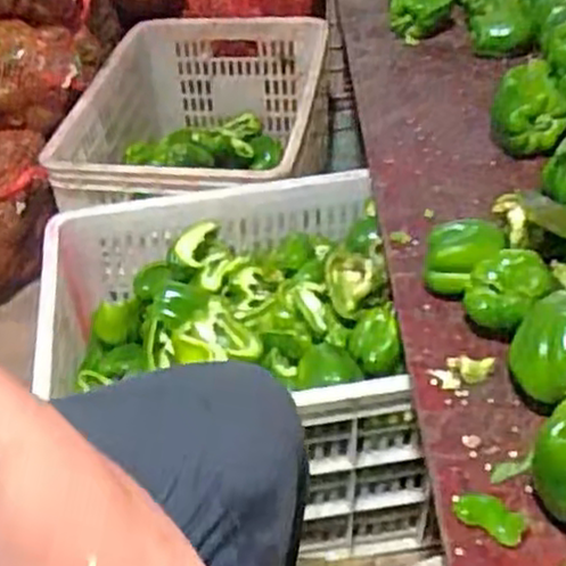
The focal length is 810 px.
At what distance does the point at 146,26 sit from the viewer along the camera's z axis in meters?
1.44

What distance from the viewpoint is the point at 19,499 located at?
374 millimetres

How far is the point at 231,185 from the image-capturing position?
1.02 metres

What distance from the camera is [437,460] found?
618mm

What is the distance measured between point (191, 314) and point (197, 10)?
867 millimetres

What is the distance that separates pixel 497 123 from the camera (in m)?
0.90

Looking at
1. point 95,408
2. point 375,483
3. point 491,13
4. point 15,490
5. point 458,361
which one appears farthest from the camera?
point 491,13

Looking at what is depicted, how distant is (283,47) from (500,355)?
90.7 centimetres

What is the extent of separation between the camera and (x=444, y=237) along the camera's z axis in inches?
29.34

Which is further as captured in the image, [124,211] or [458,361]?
[124,211]

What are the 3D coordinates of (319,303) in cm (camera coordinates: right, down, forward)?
(3.7, 2.1, 85.9)

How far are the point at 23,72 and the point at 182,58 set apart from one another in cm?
35.7

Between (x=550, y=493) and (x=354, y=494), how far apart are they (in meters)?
0.34

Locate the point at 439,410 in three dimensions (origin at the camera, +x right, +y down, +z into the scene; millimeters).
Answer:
(122, 100, 661)

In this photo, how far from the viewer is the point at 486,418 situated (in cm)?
64.9

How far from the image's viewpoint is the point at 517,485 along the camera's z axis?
60.6cm

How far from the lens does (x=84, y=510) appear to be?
15.26 inches

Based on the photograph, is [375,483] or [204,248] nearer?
[375,483]

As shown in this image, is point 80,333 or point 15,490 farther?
point 80,333

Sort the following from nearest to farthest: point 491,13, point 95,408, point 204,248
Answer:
1. point 95,408
2. point 204,248
3. point 491,13

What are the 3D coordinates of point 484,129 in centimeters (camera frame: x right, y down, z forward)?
(23.6, -18.2, 96.4)

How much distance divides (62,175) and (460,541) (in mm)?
723

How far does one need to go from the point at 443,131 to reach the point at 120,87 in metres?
0.63
